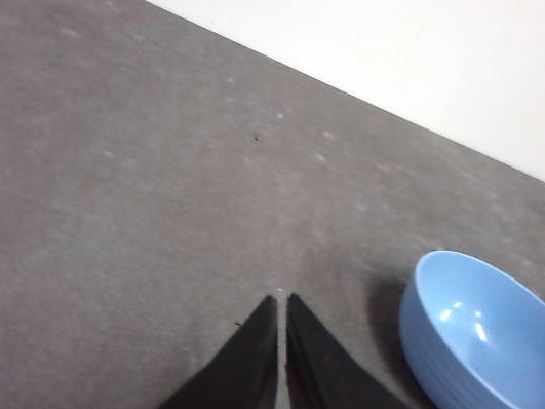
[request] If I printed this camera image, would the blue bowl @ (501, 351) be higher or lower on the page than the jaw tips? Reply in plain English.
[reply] The blue bowl @ (501, 351) is lower in the camera image.
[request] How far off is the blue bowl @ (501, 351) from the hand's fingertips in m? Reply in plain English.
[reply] That's about 0.274 metres.
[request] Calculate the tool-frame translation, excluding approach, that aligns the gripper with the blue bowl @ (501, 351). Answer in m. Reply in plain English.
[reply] You'd move 0.155 metres to the right and 0.150 metres down.
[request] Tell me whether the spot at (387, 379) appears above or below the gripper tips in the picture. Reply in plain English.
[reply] The spot at (387, 379) appears below the gripper tips in the picture.
